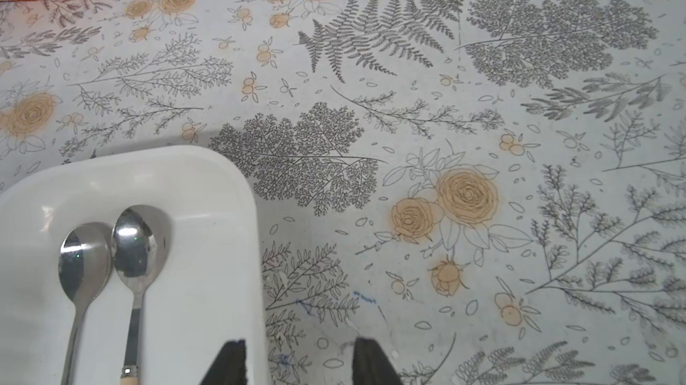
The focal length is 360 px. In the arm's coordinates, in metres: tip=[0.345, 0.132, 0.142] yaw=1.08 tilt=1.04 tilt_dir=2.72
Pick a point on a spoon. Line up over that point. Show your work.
Spoon: pixel (85, 260)
Where the gripper would land: (327, 381)
Offset right in the picture ≈ -0.148 m
Offset up in the picture ≈ 0.060 m
Picture right, in the arm's axes = (cos(yaw), sin(yaw)) = (cos(1.08), sin(1.08)) = (0.471, 0.882)
Picture up, in the arm's axes = (-sin(yaw), cos(yaw)) = (-0.882, 0.471)
Move = offset right · picture right + offset up · picture up = -0.148 · (0.471, 0.882) + 0.060 · (-0.882, 0.471) = (-0.123, -0.102) m
Goal = tip + move = (0.345, 0.132) + (-0.123, -0.102) = (0.222, 0.030) m
Distance to move = √((-0.123)² + (-0.102)²) = 0.160 m
Lined up to begin with (within 0.02 m)? 0.160 ≥ 0.02, so no
